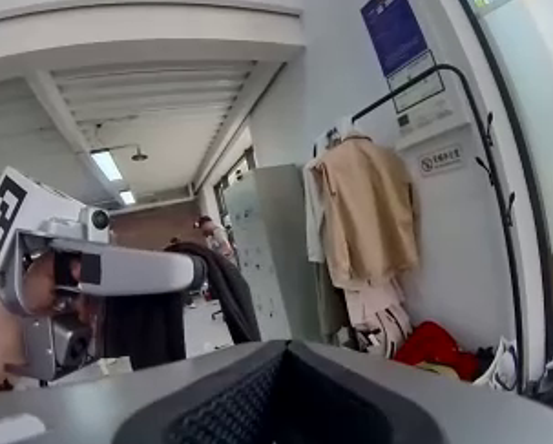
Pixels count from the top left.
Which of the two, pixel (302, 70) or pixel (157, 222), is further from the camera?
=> pixel (157, 222)
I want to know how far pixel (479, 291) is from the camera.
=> approx. 1.13 m
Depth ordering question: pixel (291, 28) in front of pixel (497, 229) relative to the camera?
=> no
